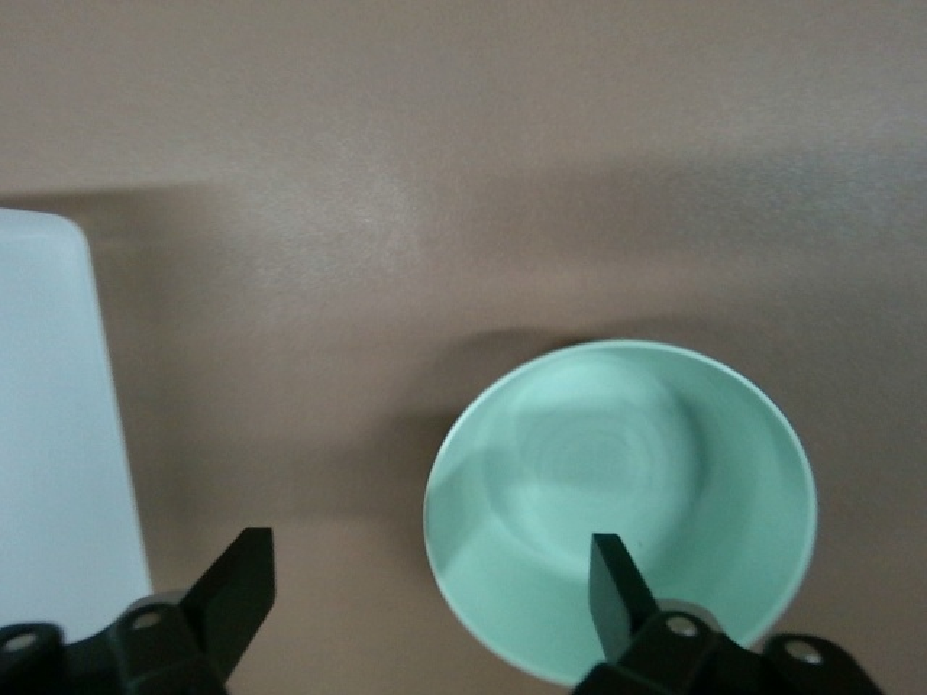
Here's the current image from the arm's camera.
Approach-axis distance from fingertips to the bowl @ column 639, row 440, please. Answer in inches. about 1.9 in
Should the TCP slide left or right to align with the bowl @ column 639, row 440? right
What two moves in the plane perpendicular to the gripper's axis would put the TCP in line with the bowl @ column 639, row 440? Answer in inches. 2.9 in right, 1.0 in up
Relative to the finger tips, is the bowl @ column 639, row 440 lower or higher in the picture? higher
